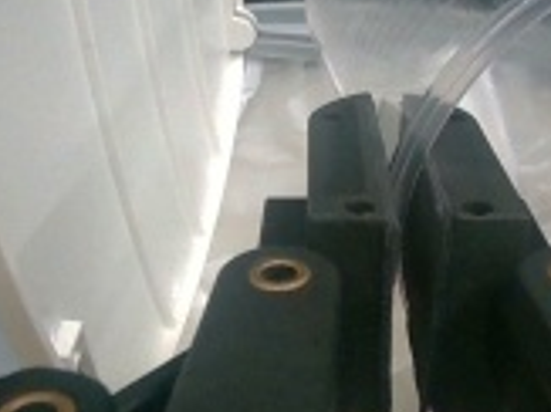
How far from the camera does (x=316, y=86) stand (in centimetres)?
26.8

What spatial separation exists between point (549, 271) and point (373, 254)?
19 mm

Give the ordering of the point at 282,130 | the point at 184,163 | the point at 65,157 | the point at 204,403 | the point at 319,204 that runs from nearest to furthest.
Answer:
the point at 204,403
the point at 319,204
the point at 65,157
the point at 184,163
the point at 282,130

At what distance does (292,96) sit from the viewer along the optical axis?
0.885 feet

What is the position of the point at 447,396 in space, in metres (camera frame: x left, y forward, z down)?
(-0.020, 0.086, 0.022)

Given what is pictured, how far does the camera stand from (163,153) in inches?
7.10

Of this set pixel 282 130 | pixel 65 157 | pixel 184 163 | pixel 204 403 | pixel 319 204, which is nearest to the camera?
pixel 204 403

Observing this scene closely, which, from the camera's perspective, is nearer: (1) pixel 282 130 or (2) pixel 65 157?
(2) pixel 65 157

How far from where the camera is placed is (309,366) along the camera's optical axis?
6.2cm

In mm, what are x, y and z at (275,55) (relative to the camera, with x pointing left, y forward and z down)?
(0, 254, -53)

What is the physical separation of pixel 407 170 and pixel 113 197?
0.068 m

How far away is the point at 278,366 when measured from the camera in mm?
62

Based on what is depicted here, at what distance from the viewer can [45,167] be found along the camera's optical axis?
0.110 m

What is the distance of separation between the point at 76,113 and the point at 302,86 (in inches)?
6.07

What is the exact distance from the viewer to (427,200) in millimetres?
88

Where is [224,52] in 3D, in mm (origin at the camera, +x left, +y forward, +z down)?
(17, 243, -52)

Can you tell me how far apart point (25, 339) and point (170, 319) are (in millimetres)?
89

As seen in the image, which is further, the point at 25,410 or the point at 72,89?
the point at 72,89

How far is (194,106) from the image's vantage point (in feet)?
0.691

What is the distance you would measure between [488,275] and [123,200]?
8.8 centimetres

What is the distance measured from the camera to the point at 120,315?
14.3cm

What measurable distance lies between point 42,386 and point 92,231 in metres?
0.071

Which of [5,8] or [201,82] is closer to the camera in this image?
[5,8]
